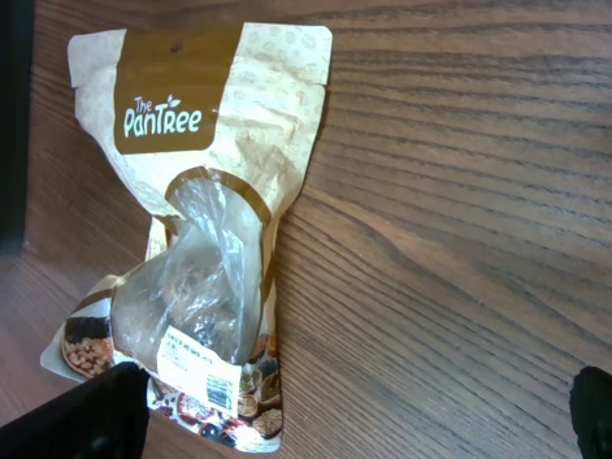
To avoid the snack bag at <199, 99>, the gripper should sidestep right.
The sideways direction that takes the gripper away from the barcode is right.
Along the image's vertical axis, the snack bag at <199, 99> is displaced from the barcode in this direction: up.
